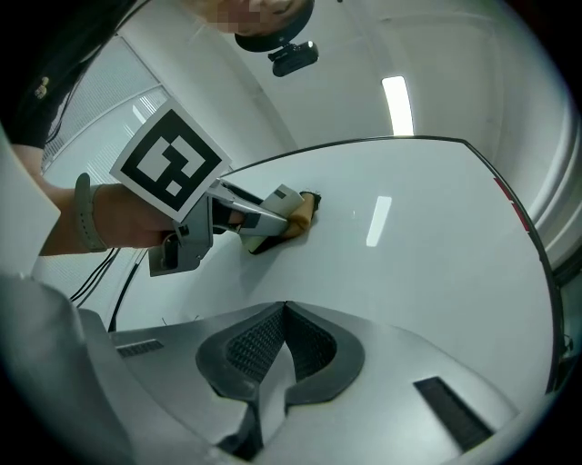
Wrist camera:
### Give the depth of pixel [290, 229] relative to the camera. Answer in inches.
Close to 6.8 inches.

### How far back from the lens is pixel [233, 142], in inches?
Around 54.2 inches.

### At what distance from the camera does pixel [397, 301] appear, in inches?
I'd say 3.4 inches.

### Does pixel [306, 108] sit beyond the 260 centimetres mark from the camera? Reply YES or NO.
NO

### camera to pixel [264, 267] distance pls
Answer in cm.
It's roughly 16.6 centimetres from the lens.

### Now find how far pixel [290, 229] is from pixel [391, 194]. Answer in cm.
It's about 13.7 centimetres.

